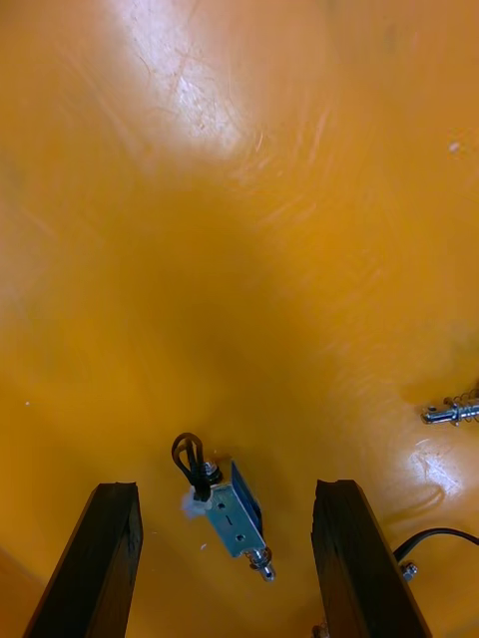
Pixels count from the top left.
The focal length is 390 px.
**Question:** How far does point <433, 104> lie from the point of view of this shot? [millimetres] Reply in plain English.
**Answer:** I'd say 111 mm.

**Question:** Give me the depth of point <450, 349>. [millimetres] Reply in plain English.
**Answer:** 133 mm, roughly.

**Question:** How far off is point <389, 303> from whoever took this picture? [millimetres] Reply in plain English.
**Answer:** 127 mm, roughly.

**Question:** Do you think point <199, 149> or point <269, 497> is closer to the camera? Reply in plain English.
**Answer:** It looks like point <199, 149> is nearer.

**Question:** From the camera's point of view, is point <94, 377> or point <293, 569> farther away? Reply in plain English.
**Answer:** It would be point <293, 569>.

